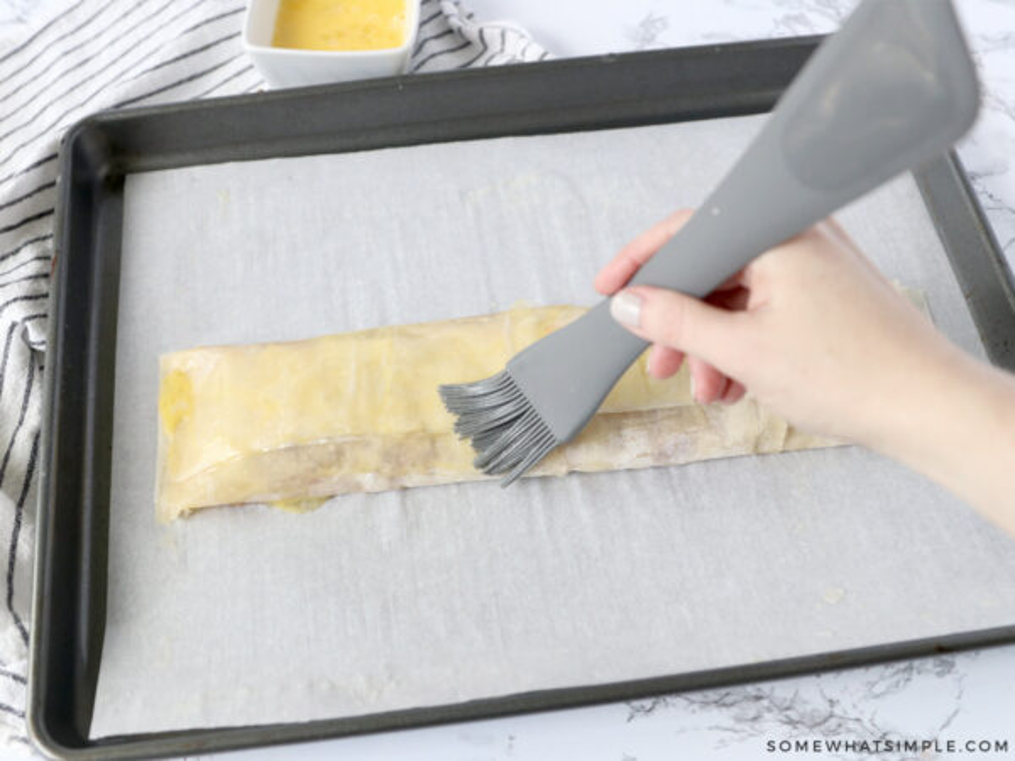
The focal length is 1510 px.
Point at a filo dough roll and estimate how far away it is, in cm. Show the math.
Position in the image: (405, 413)
Endpoints: (161, 418), (831, 443)
Size in pixels = √((831 − 161)² + (443 − 418)²) = 670 px
Actual size ≈ 29.0 cm
Distance = focal length × actual size / size in pixels = 1510 × 29.0 / 670 = 65.4 cm
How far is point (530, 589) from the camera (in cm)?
62.8
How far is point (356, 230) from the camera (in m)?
0.714
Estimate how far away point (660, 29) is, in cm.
80.3
